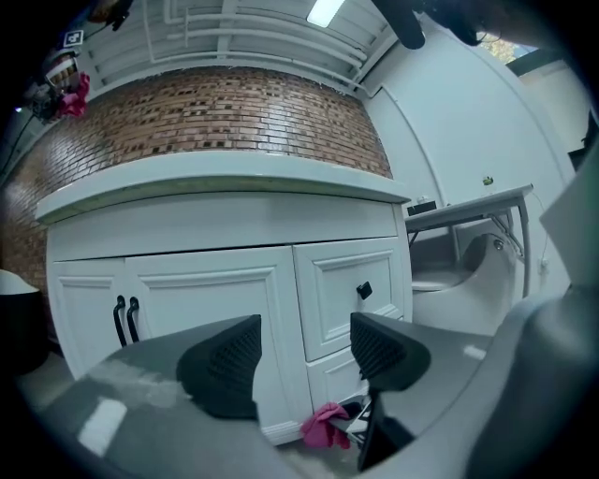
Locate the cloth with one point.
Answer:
(324, 426)

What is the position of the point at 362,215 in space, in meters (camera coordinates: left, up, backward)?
(-0.136, 0.055, -0.303)

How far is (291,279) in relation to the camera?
225 mm

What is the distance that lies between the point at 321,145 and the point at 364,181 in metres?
0.83

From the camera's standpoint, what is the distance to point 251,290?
20.4 cm

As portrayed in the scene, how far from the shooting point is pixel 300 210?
251mm

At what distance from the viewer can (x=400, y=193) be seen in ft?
1.03

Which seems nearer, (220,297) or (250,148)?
(220,297)

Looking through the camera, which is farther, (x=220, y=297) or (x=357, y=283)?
(x=357, y=283)

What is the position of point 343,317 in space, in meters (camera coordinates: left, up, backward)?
(-0.080, -0.154, -0.253)

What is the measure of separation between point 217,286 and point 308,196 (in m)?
0.22

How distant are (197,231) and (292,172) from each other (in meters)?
0.17

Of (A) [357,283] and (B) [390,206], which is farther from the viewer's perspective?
(B) [390,206]

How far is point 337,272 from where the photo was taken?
0.26m

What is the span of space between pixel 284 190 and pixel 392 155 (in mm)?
1497

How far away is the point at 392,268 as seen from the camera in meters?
0.32

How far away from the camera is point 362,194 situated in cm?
28.8

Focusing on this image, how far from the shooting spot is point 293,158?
0.22 m
